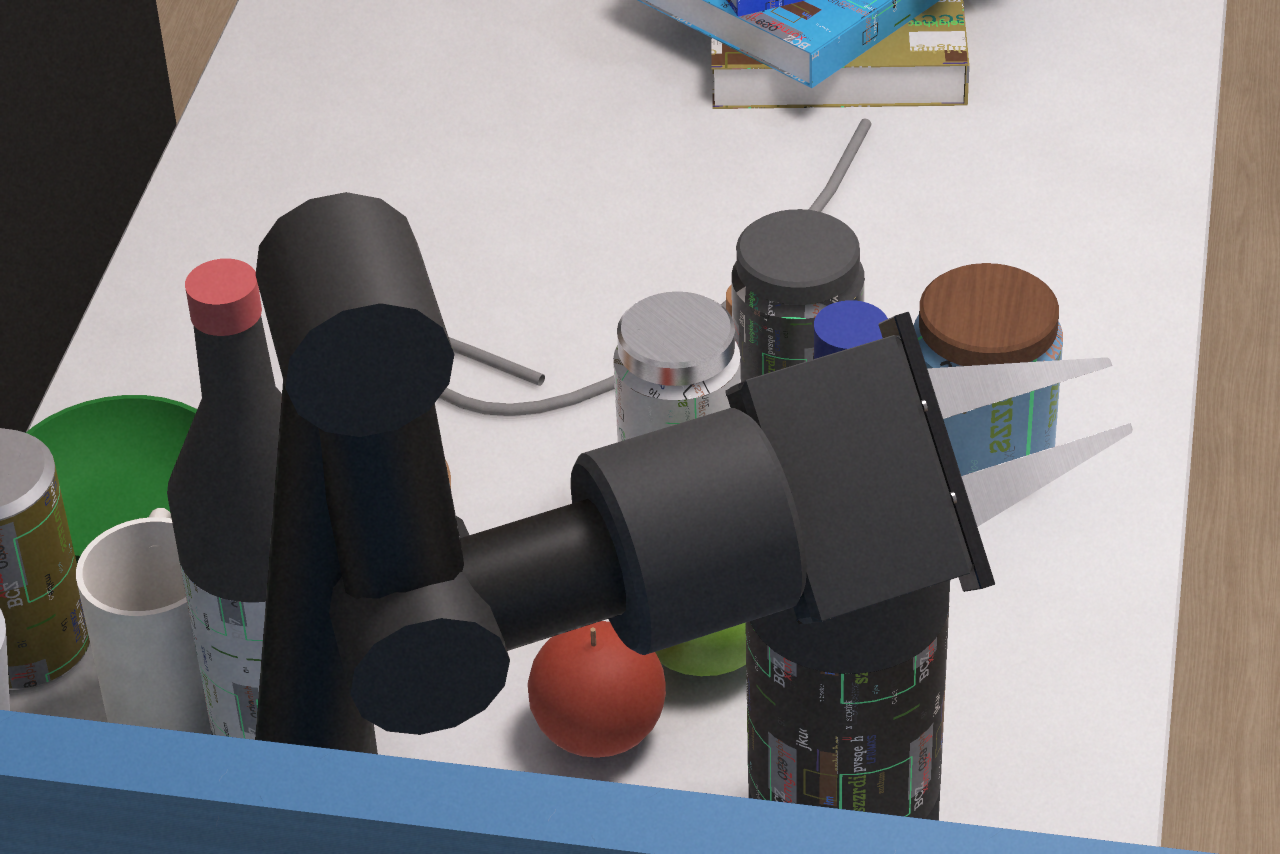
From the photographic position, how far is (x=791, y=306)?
153.1 cm

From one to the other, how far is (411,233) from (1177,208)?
0.86 m

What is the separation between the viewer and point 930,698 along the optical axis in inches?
52.66

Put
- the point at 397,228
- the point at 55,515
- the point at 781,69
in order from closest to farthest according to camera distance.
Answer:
1. the point at 397,228
2. the point at 55,515
3. the point at 781,69

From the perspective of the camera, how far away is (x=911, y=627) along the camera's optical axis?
129.4cm

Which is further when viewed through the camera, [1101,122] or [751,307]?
[1101,122]

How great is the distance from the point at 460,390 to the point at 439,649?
663mm

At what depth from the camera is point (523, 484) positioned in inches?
63.86

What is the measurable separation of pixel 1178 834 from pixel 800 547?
1.53 meters

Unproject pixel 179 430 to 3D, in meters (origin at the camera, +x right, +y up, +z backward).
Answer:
(-0.244, -0.002, -1.633)

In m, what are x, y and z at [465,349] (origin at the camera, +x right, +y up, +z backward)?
(-0.096, 0.043, -1.695)

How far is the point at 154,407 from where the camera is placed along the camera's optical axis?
163.6cm

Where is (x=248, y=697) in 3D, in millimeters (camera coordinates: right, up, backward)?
(-177, -122, -1395)

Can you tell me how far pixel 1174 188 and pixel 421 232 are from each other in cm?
43.7

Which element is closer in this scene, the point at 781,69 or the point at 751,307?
the point at 751,307

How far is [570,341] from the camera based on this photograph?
1707 millimetres

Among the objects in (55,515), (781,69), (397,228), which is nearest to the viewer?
(397,228)

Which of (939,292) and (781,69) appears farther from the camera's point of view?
(781,69)

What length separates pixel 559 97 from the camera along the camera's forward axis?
1.88 metres

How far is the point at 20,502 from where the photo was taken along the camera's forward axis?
144.8 centimetres

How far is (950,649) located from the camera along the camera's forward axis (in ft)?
5.00

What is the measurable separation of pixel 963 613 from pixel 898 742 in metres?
0.21

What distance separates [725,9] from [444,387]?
0.89 meters
